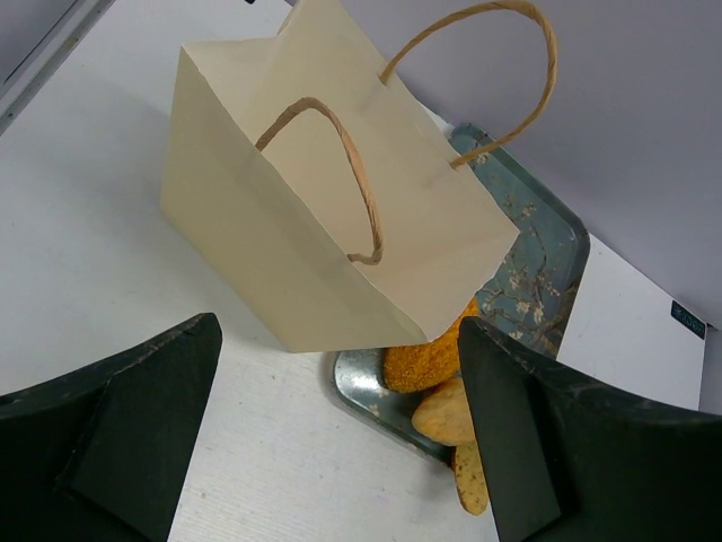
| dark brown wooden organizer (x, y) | not in this picture |
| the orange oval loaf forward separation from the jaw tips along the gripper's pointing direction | 0.165 metres |
